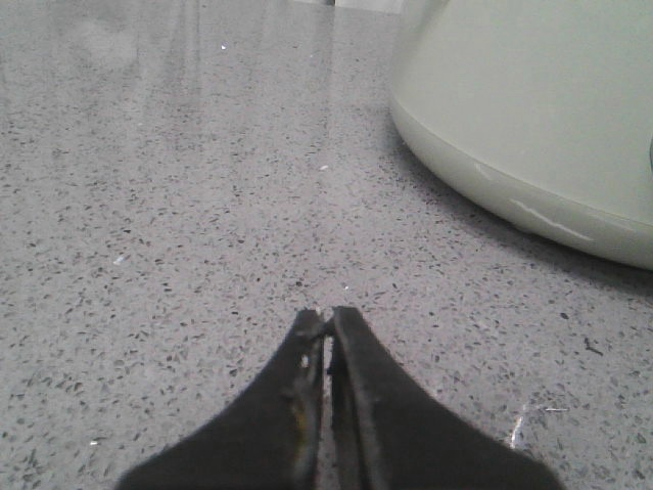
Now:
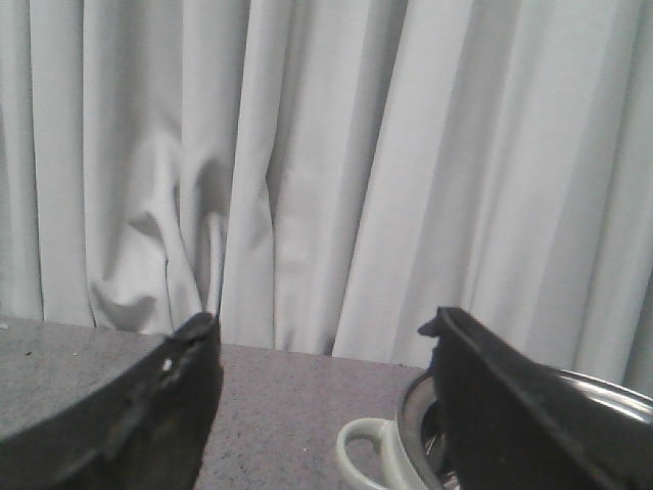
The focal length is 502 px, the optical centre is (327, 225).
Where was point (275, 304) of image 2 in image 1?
out of view
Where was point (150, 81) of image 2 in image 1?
out of view
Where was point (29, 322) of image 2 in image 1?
out of view
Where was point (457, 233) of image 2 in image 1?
out of view
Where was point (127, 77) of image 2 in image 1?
out of view
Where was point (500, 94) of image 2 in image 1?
out of view
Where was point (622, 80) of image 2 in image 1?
out of view
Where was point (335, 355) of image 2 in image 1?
[342, 1]
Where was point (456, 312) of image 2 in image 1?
on the gripper
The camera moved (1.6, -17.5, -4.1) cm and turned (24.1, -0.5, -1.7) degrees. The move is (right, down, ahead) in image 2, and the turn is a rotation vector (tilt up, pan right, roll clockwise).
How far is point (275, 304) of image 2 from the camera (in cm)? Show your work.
In image 1: out of view, so can't triangulate
Depth ≈ 69.7 cm
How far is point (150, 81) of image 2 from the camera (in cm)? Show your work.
In image 1: out of view, so can't triangulate
Depth ≈ 64.9 cm
